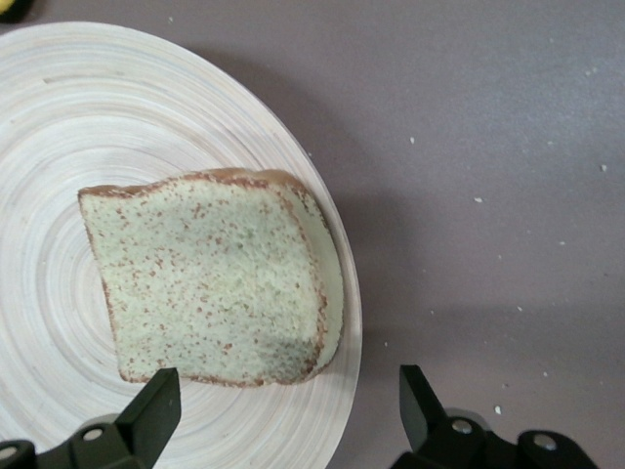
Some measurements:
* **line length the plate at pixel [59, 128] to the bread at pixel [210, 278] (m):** 0.13
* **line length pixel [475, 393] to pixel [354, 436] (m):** 0.08
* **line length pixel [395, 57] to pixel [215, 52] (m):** 0.10
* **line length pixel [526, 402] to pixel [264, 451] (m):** 0.15
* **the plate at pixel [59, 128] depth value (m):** 0.21
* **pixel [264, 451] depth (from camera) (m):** 0.21
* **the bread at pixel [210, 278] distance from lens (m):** 0.19
